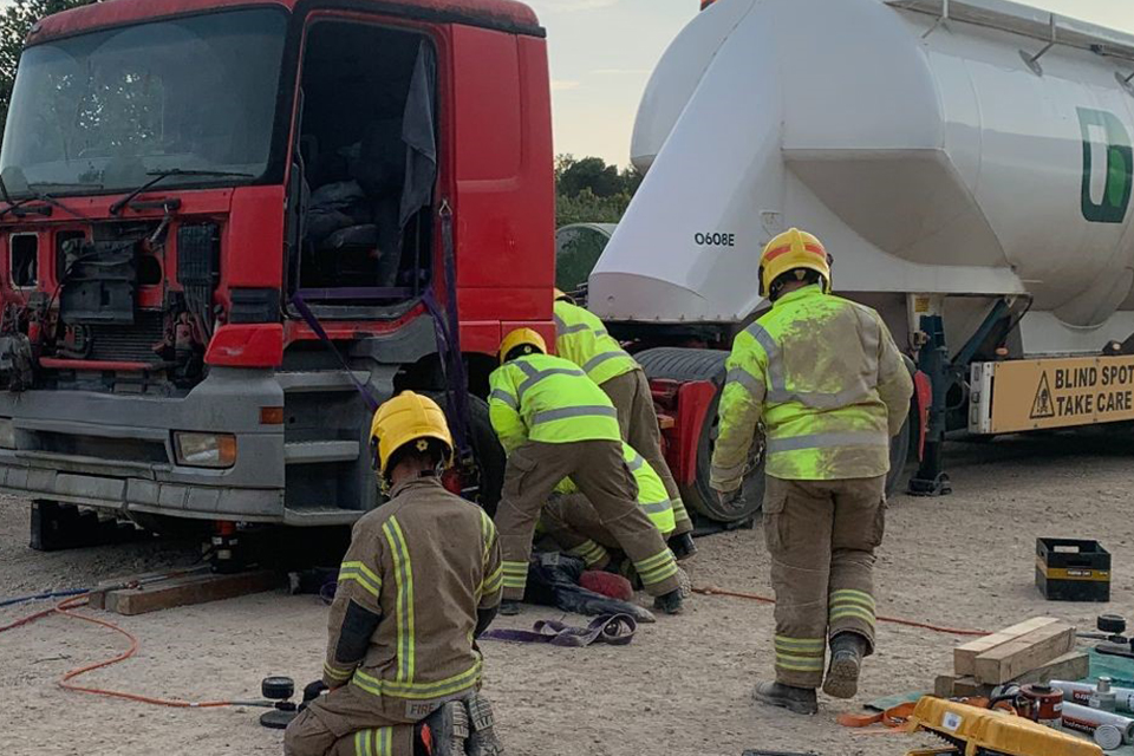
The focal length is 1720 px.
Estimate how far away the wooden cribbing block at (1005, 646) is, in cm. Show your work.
Edges: (953, 674), (1072, 629)
Actual size ≈ 44.5 cm
Size in pixels = √((1072 − 953)² + (674 − 629)²) = 127 px
Distance from the camera = focal length × actual size / size in pixels = 1720 × 44.5 / 127 = 602.7 cm
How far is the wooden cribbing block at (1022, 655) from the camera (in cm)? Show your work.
Edges: (968, 674), (1073, 628)
Actual size ≈ 40.4 cm
Size in pixels = √((1073 − 968)² + (674 − 628)²) = 115 px
Distance from the camera = focal length × actual size / size in pixels = 1720 × 40.4 / 115 = 604.2 cm
